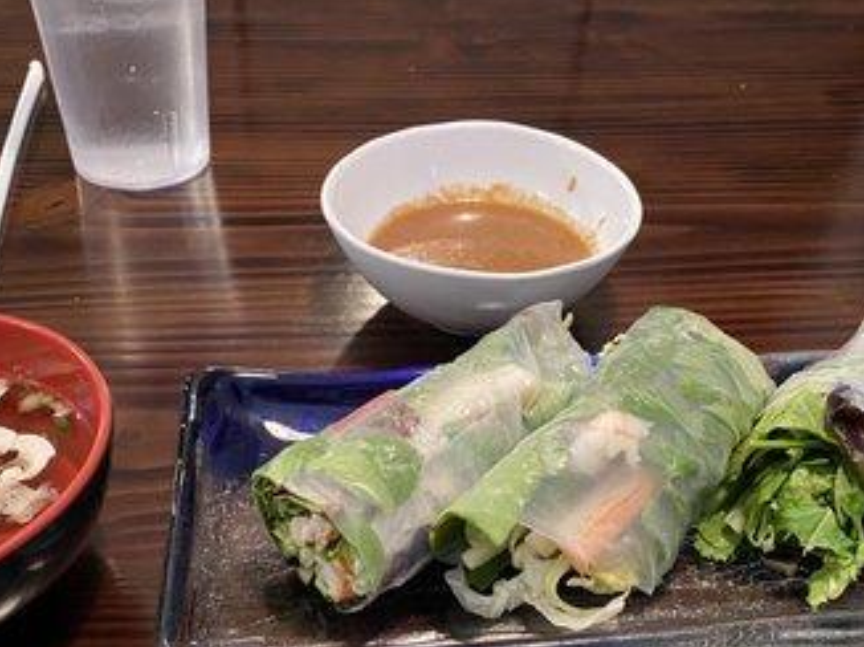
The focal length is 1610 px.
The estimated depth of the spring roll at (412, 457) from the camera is 465 millimetres.
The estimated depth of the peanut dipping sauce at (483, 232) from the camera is 580 millimetres.
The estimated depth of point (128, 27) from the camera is 616 millimetres.
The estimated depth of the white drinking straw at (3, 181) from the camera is 633 millimetres.
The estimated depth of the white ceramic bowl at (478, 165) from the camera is 604 millimetres.
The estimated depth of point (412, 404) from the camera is 483 millimetres.
